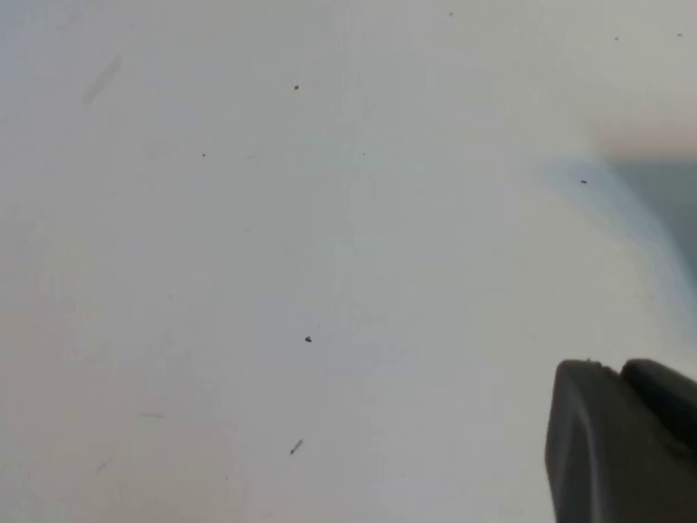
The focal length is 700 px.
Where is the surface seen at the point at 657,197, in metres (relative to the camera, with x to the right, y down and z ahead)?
(0.147, -0.030, 0.341)

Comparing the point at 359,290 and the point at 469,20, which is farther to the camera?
the point at 469,20

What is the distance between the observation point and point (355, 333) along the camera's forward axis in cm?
29.2

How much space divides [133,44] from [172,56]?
3.9cm

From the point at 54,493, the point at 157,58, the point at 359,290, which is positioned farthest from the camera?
the point at 157,58

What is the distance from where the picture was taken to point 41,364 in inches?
11.56

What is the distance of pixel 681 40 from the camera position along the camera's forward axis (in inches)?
17.70

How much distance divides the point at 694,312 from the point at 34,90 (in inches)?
16.31

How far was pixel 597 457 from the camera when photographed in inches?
3.28

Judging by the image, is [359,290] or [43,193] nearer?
[359,290]

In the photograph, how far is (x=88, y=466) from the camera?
256mm

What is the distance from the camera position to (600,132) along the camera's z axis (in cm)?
38.3

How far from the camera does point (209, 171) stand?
1.269 ft

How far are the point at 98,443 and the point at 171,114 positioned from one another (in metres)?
0.233

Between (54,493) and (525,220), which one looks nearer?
(54,493)

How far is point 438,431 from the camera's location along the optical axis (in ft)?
0.837

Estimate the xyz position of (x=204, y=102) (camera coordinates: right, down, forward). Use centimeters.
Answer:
(-9.0, -10.0, 44.1)

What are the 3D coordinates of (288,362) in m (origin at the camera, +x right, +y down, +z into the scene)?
(-0.024, 0.041, 0.284)

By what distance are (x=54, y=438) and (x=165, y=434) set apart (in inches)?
1.68

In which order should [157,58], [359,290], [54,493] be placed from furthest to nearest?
[157,58] → [359,290] → [54,493]

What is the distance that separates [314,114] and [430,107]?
2.69 inches

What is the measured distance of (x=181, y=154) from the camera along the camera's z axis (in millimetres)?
401

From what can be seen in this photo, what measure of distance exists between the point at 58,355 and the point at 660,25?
1.358ft
